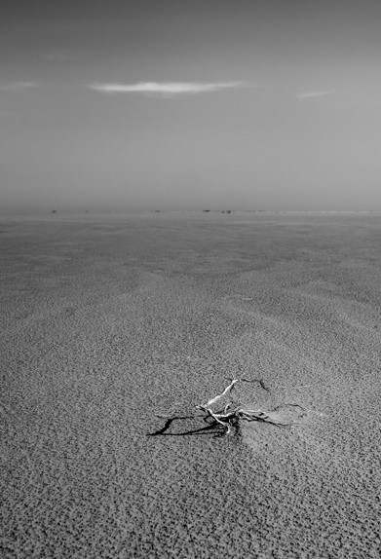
depth of the driftwood located at (242,411)
=> about 12.8ft
